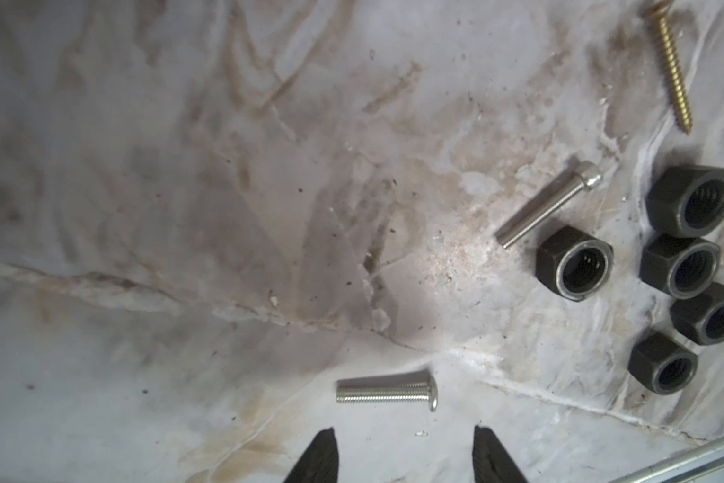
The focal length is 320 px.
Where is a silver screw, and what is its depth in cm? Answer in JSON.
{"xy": [384, 391], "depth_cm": 12.2}
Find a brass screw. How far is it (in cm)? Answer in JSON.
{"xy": [670, 63], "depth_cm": 9.4}
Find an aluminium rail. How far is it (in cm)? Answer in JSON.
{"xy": [697, 461], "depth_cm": 17.6}
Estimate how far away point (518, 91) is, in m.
0.093
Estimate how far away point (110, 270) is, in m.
0.094
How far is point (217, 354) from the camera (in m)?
0.109
